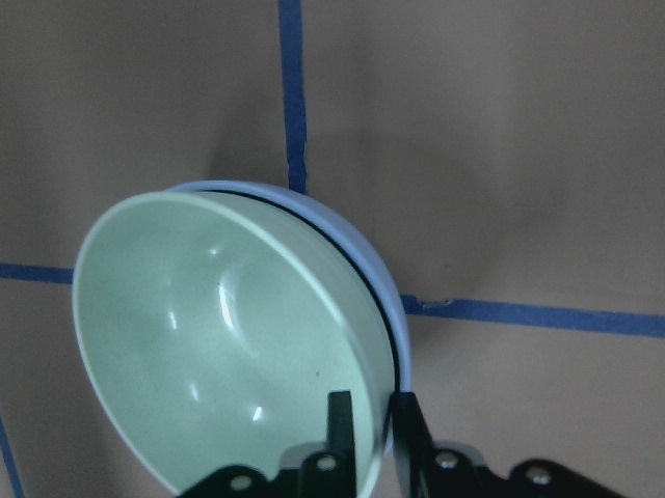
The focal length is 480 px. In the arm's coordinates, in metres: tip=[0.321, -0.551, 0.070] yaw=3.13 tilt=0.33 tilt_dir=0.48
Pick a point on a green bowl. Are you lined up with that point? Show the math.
Green bowl: at (222, 319)
Going straight down, the gripper lands at: (370, 422)
Error right in the picture: about -0.083 m
Error up in the picture: about 0.007 m
Picture right, in the arm's axes = (cos(yaw), sin(yaw)) = (cos(3.13), sin(3.13)) = (-1.000, 0.012)
Picture up, in the arm's axes = (-sin(yaw), cos(yaw)) = (-0.012, -1.000)
Move = error right * picture right + error up * picture up = -0.083 * (-1.000, 0.012) + 0.007 * (-0.012, -1.000) = (0.083, -0.008) m
New position = tip + move = (0.321, -0.551) + (0.083, -0.008) = (0.404, -0.559) m
Length of the move = sqrt(0.083^2 + (-0.008)^2) = 0.083 m
Lined up (within 0.02 m)? 0.083 >= 0.02, so no
